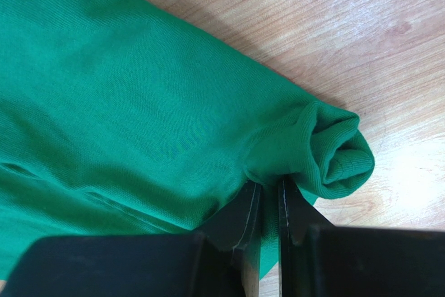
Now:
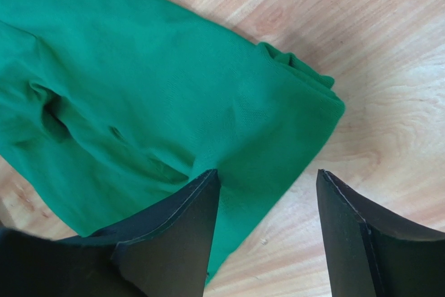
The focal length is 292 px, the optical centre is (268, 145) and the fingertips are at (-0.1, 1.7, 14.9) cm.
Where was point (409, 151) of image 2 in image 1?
[397, 202]
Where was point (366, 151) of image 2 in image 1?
[362, 202]
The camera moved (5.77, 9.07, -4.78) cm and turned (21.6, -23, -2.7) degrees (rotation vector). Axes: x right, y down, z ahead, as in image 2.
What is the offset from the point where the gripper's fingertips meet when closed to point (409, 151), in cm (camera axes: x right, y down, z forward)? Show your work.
Match in image 1: (397, 202)
Lens distortion: small
With the camera's turn undone = (397, 202) rotated by (-21.6, 23, 2.7) degrees = (629, 401)
Shift in y = 401 - 151 = 250 px
Pixels from centre = 401 - 145 = 256 px
Depth = (focal length × move down - pixels from centre × move ahead) / shift = (292 × 9.07 - 256 × (-4.78)) / 250 = (2648.44 - (-1223.68)) / 250 = 3872.12 / 250 = 15.5 cm
Right of the camera = (x - centre x) × depth / focal length = (409 - 268) × 15.5 / 292 = 7.5 cm
Down from the camera = (y - centre y) × depth / focal length = (151 - 145) × 15.5 / 292 = 0.3 cm
Offset = (right, down, depth) - fingertips = (7.5, 0.3, 15.5) - (-0.1, 1.7, 14.9) = (7.6, -1.4, 0.6) cm
Between the fingers? no
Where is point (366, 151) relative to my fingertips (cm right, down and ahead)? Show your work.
Match in image 1: (362, 202)
Lens distortion: small
With the camera's turn undone = (362, 202) rotated by (-21.6, 23, 2.7) degrees = (554, 384)
Shift in y = 384 - 151 = 233 px
Pixels from centre = 384 - 145 = 239 px
Depth = (focal length × move down - pixels from centre × move ahead) / shift = (292 × 9.07 - 239 × (-4.78)) / 233 = (2648.44 - (-1142.42)) / 233 = 3790.86 / 233 = 16.3 cm
Right of the camera = (x - centre x) × depth / focal length = (366 - 268) × 16.3 / 292 = 5.5 cm
Down from the camera = (y - centre y) × depth / focal length = (151 - 145) × 16.3 / 292 = 0.3 cm
Offset = (right, down, depth) - fingertips = (5.5, 0.3, 16.3) - (-0.1, 1.7, 14.9) = (5.6, -1.4, 1.4) cm
Between the fingers? no
